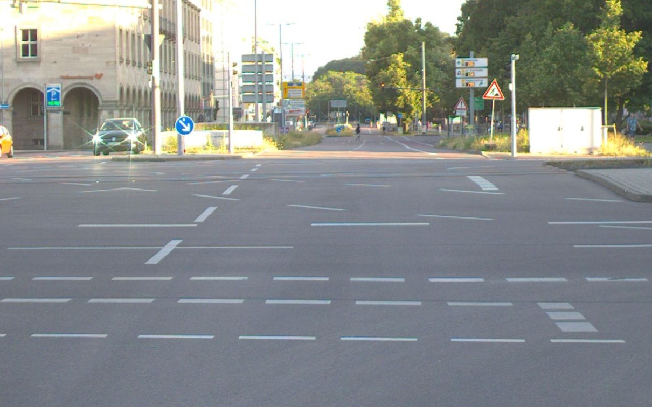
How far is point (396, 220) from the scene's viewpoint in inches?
932

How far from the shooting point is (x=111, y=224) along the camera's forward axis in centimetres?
2334

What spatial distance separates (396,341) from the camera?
1241cm

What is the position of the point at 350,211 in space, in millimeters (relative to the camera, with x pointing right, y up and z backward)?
(341, -111, -25422)

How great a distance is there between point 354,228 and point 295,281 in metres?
6.10

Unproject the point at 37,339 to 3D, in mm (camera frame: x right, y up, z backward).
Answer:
(-1906, -893, -12270)

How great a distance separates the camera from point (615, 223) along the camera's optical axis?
74.7 ft

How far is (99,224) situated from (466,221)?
4644 millimetres

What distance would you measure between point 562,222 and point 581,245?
319cm

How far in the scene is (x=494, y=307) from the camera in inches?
568

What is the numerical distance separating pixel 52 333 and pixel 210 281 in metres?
3.78

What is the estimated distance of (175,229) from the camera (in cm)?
2246

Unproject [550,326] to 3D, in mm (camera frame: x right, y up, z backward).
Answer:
(1604, -875, -13199)

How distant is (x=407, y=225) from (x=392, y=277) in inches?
237

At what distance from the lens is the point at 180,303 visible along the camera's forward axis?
14.6 meters

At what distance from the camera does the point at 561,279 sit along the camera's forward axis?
54.1 ft

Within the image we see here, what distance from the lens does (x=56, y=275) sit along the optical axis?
1678cm
